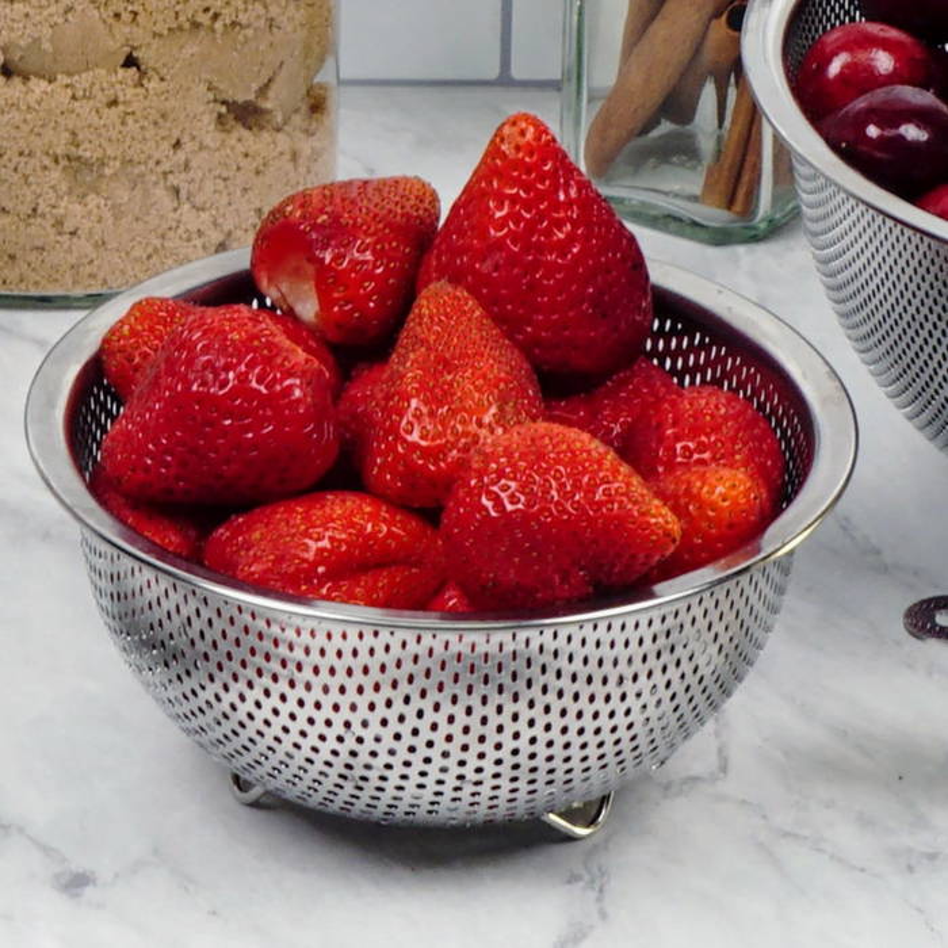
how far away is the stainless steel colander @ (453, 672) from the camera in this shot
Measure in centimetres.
47.0 centimetres
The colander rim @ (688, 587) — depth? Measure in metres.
0.469 metres
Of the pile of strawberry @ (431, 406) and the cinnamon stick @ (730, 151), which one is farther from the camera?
the cinnamon stick
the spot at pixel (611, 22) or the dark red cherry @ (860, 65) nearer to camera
the dark red cherry @ (860, 65)
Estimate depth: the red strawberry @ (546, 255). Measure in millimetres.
526 millimetres
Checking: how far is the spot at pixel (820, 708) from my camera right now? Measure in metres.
0.572 metres
